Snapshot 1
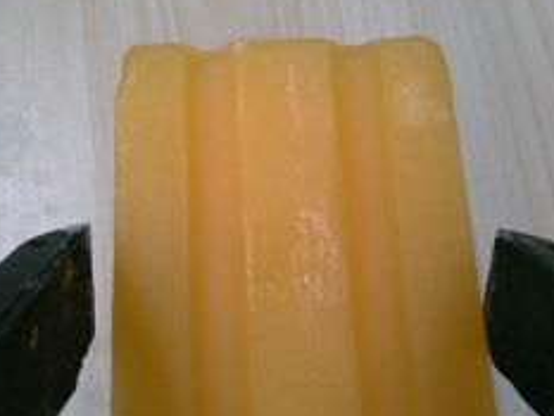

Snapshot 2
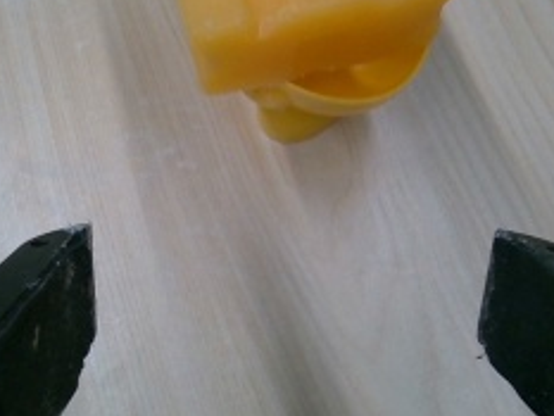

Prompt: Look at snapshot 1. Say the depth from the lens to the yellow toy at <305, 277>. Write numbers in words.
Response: Ten centimetres.

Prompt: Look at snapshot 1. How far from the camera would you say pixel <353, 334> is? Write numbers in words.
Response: Ten centimetres.

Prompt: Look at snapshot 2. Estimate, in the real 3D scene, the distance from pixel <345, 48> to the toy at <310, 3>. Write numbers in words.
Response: Two centimetres.

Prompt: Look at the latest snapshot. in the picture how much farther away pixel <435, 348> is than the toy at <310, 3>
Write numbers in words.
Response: Six centimetres.

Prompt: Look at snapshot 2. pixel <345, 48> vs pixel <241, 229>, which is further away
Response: Pixel <241, 229>.

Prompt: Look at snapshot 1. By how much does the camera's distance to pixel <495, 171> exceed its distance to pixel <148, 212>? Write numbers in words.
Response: Ten centimetres.

